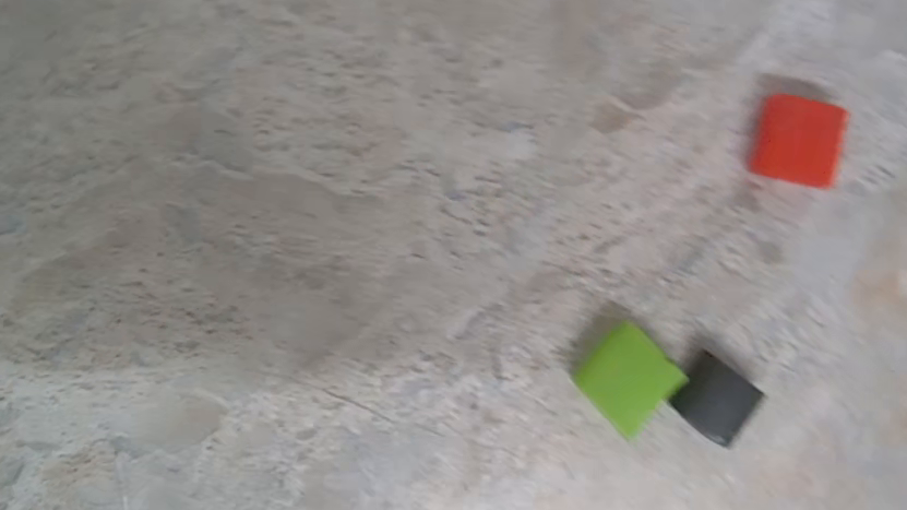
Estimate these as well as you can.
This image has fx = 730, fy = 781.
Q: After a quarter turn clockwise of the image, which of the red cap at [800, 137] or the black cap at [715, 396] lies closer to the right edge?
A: the red cap
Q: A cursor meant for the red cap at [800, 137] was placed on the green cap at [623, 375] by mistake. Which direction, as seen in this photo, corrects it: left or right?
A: right
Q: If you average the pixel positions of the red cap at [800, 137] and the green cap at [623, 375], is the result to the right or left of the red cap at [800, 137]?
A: left
